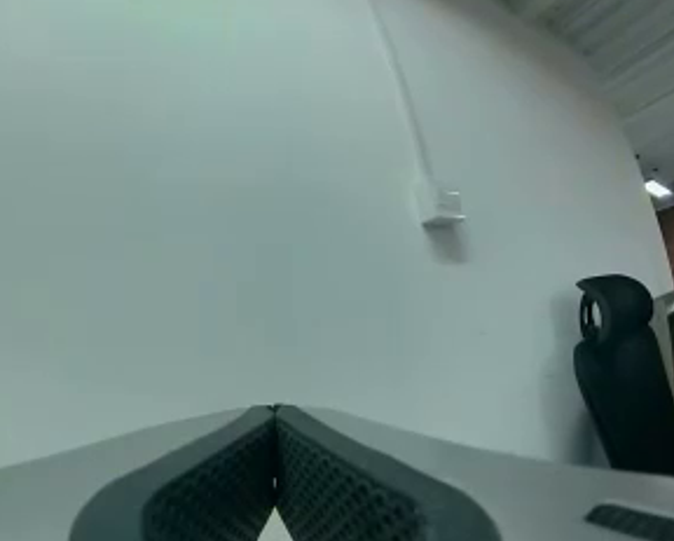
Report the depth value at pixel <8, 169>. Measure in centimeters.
34.6 centimeters
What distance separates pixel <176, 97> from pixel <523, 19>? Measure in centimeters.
182.3 centimeters
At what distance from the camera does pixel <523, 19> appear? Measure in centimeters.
146.3 centimeters
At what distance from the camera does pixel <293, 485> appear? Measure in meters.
0.096 meters
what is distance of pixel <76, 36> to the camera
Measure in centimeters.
42.1 centimeters
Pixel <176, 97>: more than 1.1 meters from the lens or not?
no
